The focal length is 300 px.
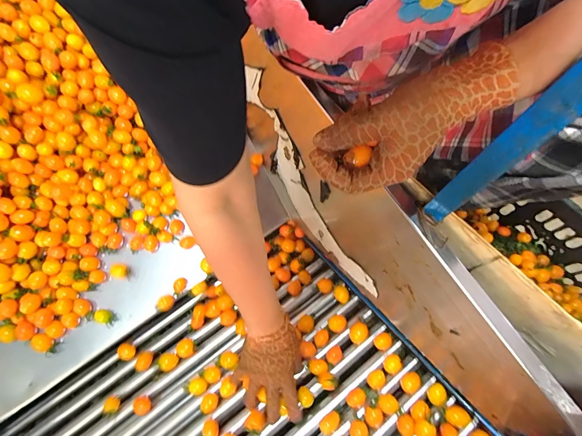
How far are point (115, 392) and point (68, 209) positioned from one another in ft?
1.043

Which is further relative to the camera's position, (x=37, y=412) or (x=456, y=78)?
(x=37, y=412)

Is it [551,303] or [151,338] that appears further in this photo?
[151,338]

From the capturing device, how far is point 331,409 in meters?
0.439

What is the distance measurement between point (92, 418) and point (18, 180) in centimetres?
40.0

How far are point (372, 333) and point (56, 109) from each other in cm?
63.2

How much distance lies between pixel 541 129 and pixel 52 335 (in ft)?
2.162

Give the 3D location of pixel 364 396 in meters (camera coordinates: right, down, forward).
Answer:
(0.103, 0.255, 0.434)

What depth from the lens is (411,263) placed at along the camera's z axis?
0.386m

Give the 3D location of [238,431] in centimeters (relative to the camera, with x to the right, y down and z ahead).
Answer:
(-7.7, 31.2, 43.9)

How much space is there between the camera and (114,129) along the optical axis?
20.57 inches

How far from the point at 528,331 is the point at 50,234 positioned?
27.69 inches

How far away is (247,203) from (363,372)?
13.13 inches

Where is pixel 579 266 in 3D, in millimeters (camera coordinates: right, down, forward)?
(642, 109, 694)

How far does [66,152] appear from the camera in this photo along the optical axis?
0.487m

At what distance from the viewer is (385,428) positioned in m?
0.416

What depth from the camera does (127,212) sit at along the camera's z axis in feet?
1.780

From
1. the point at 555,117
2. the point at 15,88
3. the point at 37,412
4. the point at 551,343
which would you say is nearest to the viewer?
the point at 555,117

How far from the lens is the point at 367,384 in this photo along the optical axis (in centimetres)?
44.9

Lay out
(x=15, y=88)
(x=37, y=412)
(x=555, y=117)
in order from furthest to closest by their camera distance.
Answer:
(x=37, y=412) → (x=15, y=88) → (x=555, y=117)

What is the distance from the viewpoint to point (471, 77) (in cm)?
20.7

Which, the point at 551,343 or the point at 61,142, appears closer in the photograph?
the point at 551,343

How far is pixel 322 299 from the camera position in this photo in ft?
1.767
